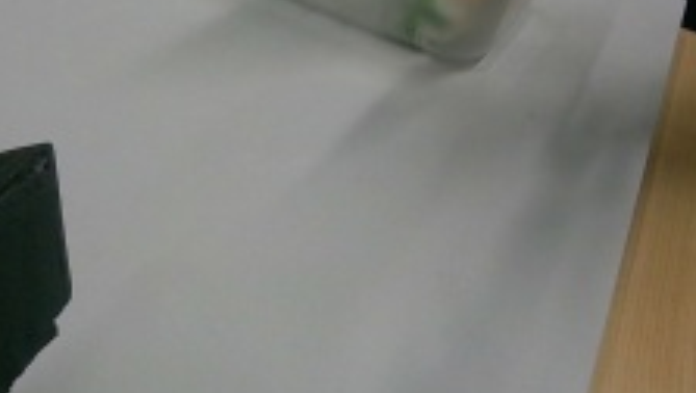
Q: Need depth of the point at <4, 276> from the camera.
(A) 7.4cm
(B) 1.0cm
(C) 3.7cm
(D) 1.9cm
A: A
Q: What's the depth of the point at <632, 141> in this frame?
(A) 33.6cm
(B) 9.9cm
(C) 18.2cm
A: A
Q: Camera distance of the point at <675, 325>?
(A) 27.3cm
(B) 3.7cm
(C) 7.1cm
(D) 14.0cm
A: A
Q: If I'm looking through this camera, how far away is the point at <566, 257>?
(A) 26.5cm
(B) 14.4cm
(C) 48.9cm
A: A
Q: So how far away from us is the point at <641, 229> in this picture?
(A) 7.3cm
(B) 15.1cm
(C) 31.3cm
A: C
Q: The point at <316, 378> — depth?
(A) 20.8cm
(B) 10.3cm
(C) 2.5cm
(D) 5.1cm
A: A
